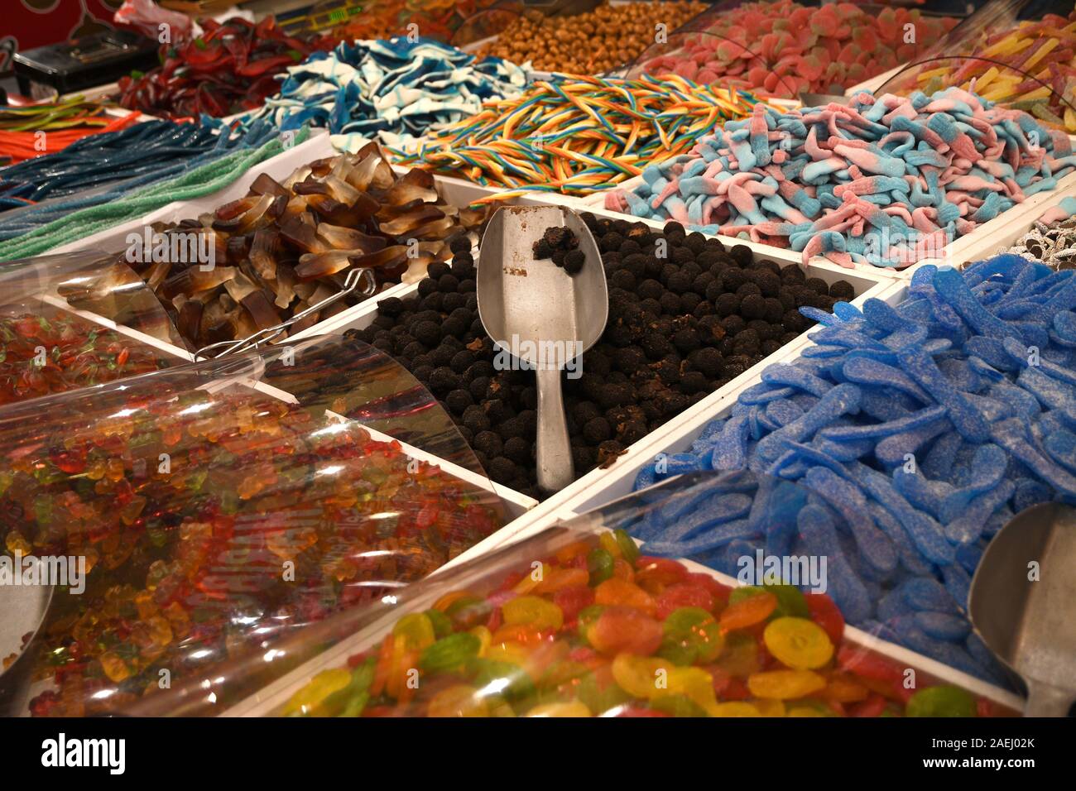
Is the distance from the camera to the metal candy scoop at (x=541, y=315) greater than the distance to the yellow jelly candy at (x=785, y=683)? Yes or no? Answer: yes
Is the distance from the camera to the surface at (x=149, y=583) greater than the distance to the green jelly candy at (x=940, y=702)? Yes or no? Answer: yes
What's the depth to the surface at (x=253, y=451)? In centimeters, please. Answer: About 82.1 cm from the camera.
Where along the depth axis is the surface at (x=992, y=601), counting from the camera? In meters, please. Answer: Depth: 0.710 m.
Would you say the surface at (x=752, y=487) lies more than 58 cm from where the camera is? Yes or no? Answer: yes
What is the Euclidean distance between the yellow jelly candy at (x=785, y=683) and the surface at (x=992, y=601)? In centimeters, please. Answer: My estimate is 13.0 cm.
